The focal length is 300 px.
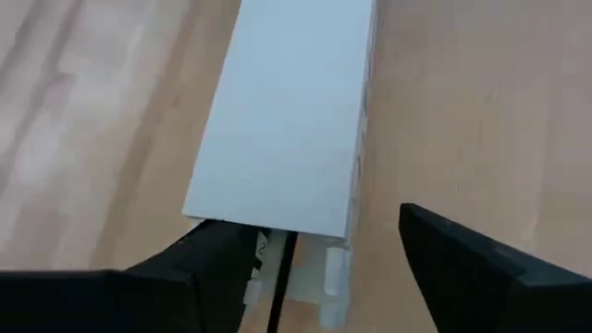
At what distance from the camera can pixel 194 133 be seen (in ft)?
0.677

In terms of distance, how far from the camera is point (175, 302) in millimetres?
56

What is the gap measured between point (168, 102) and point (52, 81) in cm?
11.3

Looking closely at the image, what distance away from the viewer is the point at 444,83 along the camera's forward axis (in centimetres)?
18.9

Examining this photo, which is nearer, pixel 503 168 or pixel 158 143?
pixel 503 168

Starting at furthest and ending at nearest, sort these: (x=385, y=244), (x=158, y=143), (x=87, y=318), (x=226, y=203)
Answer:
(x=158, y=143) > (x=385, y=244) > (x=226, y=203) > (x=87, y=318)

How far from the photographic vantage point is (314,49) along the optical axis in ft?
0.362

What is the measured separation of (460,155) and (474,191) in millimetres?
22

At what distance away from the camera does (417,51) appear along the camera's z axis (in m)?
0.198

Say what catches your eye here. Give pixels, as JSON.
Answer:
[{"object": "open channel", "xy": [279, 277]}]

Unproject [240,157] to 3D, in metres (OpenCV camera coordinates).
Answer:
(-0.019, -0.004, 0.099)

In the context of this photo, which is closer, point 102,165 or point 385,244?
point 385,244

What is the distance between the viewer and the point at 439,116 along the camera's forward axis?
7.20 inches

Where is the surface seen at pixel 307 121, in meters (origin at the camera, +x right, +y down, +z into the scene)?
(0.003, -0.017, 0.102)

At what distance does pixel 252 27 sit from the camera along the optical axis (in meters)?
0.116

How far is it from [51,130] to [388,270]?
0.263 m

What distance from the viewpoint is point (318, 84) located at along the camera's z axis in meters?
0.106

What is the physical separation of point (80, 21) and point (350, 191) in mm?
299
